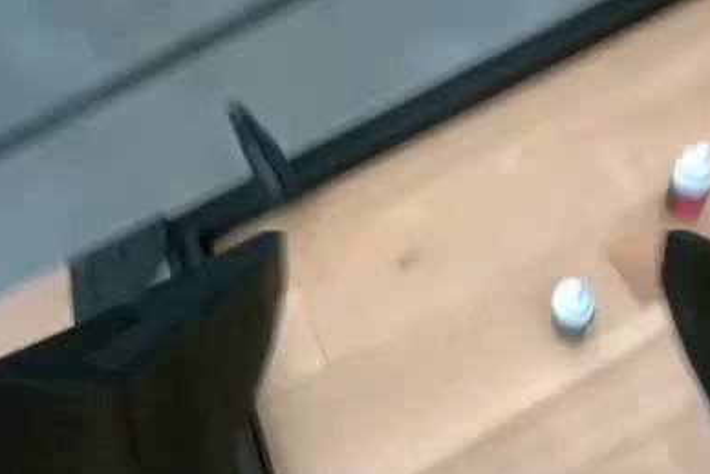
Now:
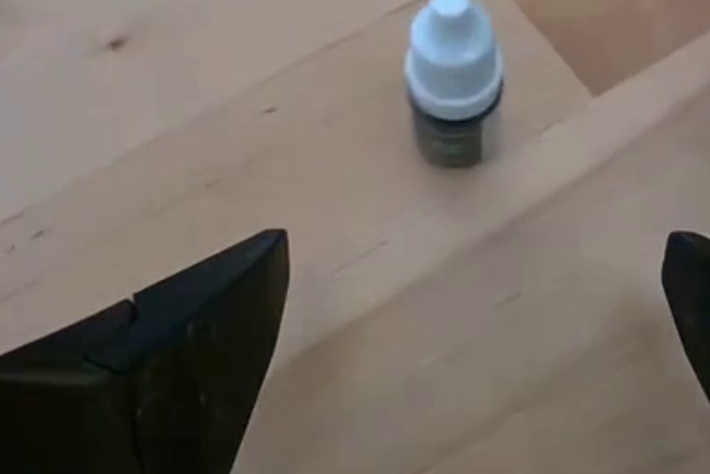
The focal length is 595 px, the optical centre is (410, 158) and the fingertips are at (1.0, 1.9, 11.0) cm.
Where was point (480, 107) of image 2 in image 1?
[586, 321]
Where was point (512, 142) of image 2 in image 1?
[600, 332]
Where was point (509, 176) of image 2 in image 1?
[598, 349]
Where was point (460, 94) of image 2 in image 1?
[578, 316]
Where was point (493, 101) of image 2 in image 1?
[591, 318]
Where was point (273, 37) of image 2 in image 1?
[481, 264]
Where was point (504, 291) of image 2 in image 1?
[595, 406]
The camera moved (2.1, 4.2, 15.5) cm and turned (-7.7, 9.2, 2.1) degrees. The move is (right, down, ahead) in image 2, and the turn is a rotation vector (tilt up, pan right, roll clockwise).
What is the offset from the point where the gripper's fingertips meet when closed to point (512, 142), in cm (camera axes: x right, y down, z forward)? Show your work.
Same point in image 1: (600, 332)
Lens distortion: small
With the camera's turn undone = (600, 332) rotated by (7.7, -9.2, -2.1) degrees = (500, 238)
Shift in y = 238 - 142 = 96 px
Pixels from centre = 238 - 158 = 80 px
Depth = (focal length * move down - pixels from centre * move ahead) / shift = (595 * 4.2 - 80 * 15.5) / 96 = (2499 - 1240) / 96 = 1259 / 96 = 13.1 cm
Right of the camera = (x - centre x) * depth / focal length = (512 - 410) * 13.1 / 595 = 2.2 cm
Down from the camera = (y - centre y) * depth / focal length = (142 - 158) * 13.1 / 595 = -0.4 cm
From the fingertips = (right, down, depth) - fingertips = (2.2, -0.4, 13.1) - (1.0, 1.9, 11.0) = (1.2, -2.3, 2.1) cm
Would the fingertips close on that exact spot? no
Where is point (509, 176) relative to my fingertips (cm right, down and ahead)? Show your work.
Same point in image 1: (598, 349)
Lens distortion: small
With the camera's turn undone = (598, 349) rotated by (7.7, -9.2, -2.1) degrees = (498, 254)
Shift in y = 254 - 176 = 78 px
Pixels from centre = 254 - 158 = 96 px
Depth = (focal length * move down - pixels from centre * move ahead) / shift = (595 * 4.2 - 96 * 15.5) / 78 = (2499 - 1488) / 78 = 1011 / 78 = 13.0 cm
Right of the camera = (x - centre x) * depth / focal length = (509 - 410) * 13.0 / 595 = 2.2 cm
Down from the camera = (y - centre y) * depth / focal length = (176 - 158) * 13.0 / 595 = 0.4 cm
From the fingertips = (right, down, depth) - fingertips = (2.2, 0.4, 13.0) - (1.0, 1.9, 11.0) = (1.2, -1.5, 2.0) cm
Would the fingertips close on that exact spot? no
